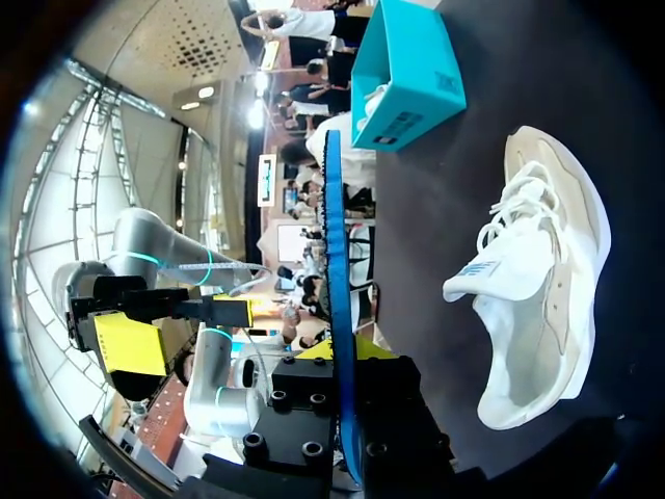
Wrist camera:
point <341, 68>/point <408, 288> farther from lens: point <341, 68>
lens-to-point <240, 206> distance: 5914 mm
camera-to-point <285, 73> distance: 3970 mm
